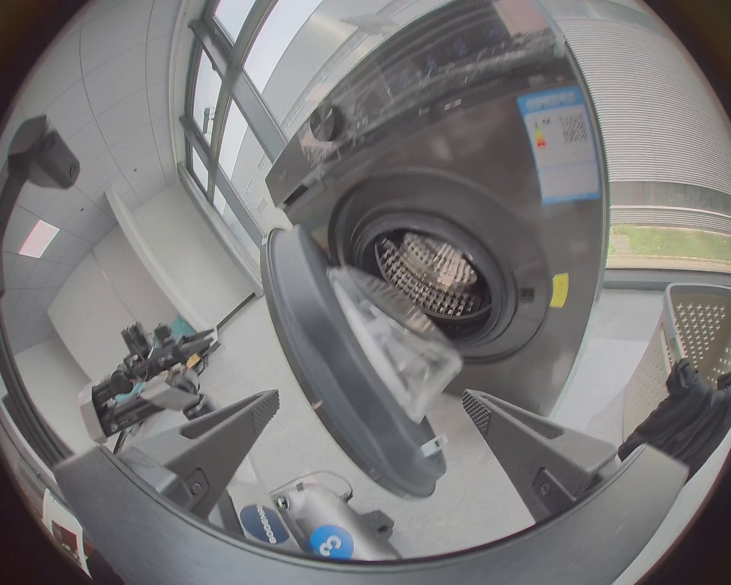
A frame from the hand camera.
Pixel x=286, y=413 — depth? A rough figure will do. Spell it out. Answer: eight hundred ninety-eight millimetres
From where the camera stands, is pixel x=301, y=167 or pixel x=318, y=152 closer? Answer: pixel x=318, y=152
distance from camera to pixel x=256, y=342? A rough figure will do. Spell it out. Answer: one thousand eight hundred eighty-nine millimetres
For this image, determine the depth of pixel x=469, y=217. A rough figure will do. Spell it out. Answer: two hundred twenty-seven millimetres
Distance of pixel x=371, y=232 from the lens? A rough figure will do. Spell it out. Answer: three hundred forty-eight millimetres
